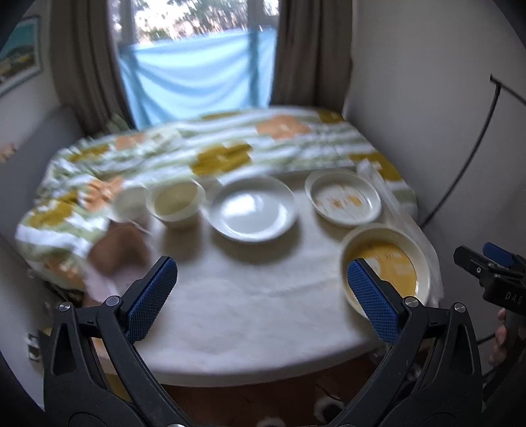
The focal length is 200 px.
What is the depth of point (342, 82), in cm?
121.1
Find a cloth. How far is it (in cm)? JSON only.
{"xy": [313, 67], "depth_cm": 118.0}
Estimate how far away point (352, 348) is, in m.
0.230
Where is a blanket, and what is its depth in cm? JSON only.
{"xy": [276, 140], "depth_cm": 99.4}
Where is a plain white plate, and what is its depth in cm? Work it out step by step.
Pixel: (256, 209)
Edge pixels: (208, 219), (294, 201)
Span in pixels = sqrt((294 - 208)**2 + (219 - 201)**2) = 88 px
True span ~ 18.2 cm
Distance from the camera = focal length * true span / span in pixels = 200 * 18.2 / 88 = 41.4 cm
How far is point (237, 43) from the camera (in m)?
1.121
